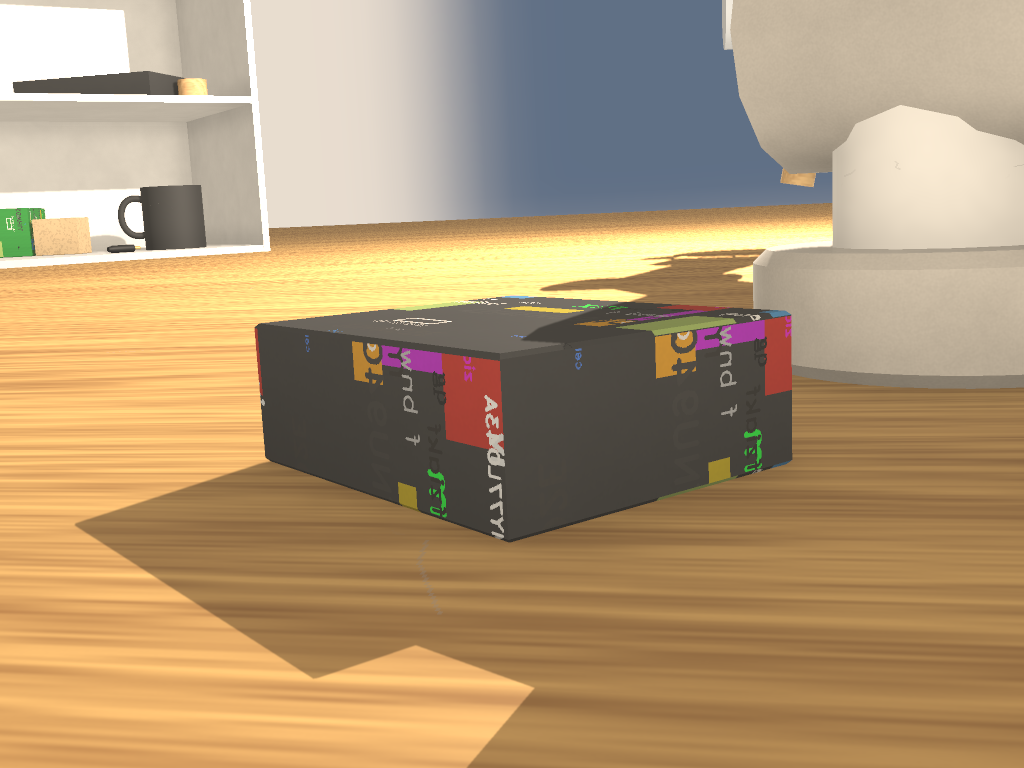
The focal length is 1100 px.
**What's the front-to-back distance from the box located at [528, 404] to point [820, 257], relative to the camera? Roughly is fine.**
That's about 129 millimeters.

**how far away is point [416, 379] from the camera in this shot
Roughly is fine.**
I'd say 184 millimeters.

**Does point [824, 234] fall at a range of less than 3000 millimeters from the camera?**
yes

**How far back from the lens is point [253, 747]? Roughly is fine.**
About 109 millimeters from the camera.

**Tell me whether point [933, 563] is closer to the camera than point [750, 389].**
yes

**Depth reading at point [289, 411]? Roughly is fine.**
224 millimeters or so.

